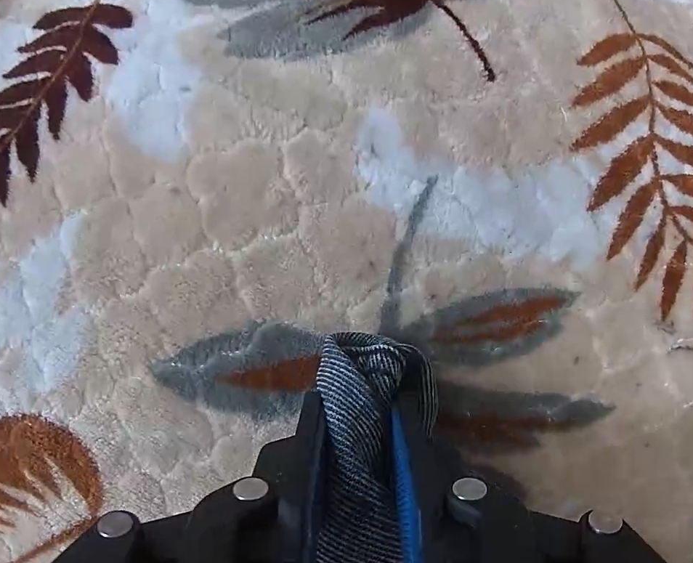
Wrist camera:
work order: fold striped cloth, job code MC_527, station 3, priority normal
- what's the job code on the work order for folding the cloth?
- the job code is MC_527.
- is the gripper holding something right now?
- yes, it is
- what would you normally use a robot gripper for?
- grabbing and moving things
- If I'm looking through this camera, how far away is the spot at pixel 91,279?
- About 14 centimeters from the camera.
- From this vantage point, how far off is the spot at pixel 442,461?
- The spot at pixel 442,461 sits about 9 centimeters away.
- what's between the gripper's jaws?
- a dark, finely striped piece of fabric
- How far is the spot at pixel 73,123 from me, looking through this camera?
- Estimated at 15 centimeters.
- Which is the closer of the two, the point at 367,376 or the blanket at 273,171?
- The point at 367,376 is the nearer one.
